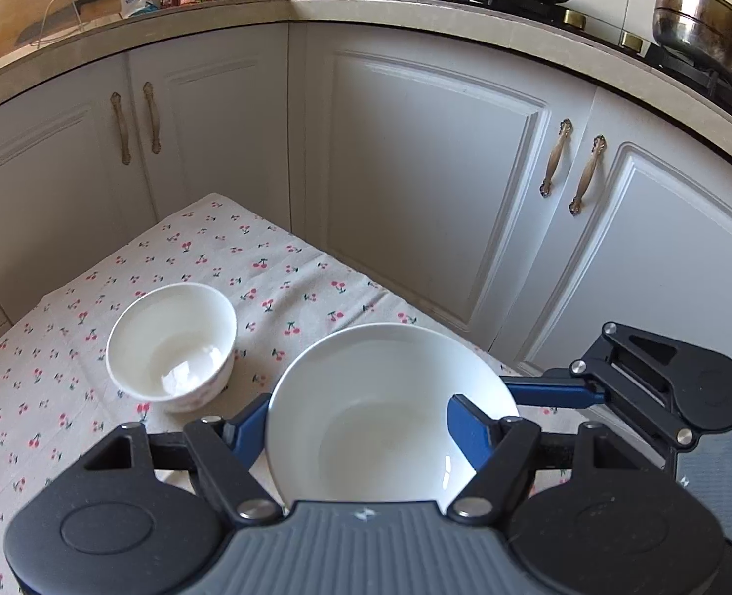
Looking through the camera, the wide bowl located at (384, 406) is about 164 millimetres away.
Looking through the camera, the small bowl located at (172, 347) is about 290 millimetres away.
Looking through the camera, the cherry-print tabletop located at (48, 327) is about 290 millimetres away.
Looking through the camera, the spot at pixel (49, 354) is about 270 millimetres away.
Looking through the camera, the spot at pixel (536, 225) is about 587 millimetres away.
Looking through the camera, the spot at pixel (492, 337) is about 796 millimetres away.
